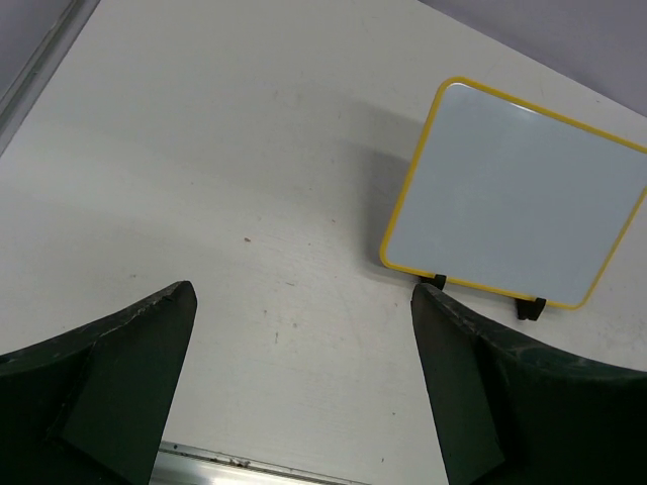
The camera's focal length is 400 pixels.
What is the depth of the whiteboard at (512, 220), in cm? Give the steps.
True span ≈ 20.8 cm
Opposite edges: (487, 290), (552, 113)
Apparent span = √((552 − 487)² + (290 − 113)²) = 189 px
Depth = focal length × true span ÷ apparent span = 400 × 20.8 ÷ 189 = 44.0 cm
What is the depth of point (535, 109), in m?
0.41
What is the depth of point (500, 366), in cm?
7.7
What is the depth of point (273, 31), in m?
0.53
